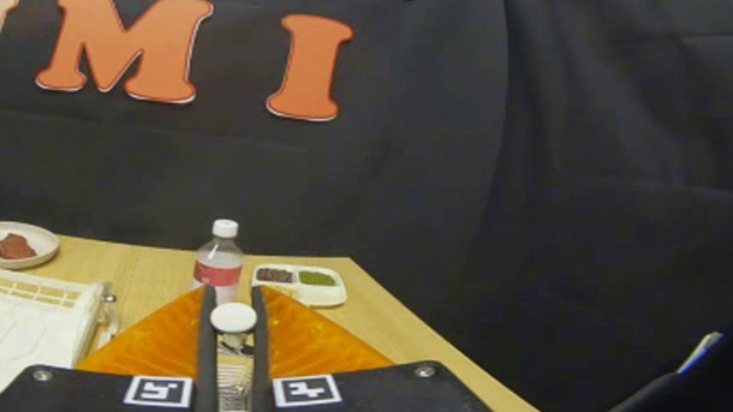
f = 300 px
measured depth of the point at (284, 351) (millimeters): 88
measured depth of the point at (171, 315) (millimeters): 92
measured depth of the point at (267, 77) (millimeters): 632
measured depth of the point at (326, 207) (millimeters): 760
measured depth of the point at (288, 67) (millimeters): 653
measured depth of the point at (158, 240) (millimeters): 546
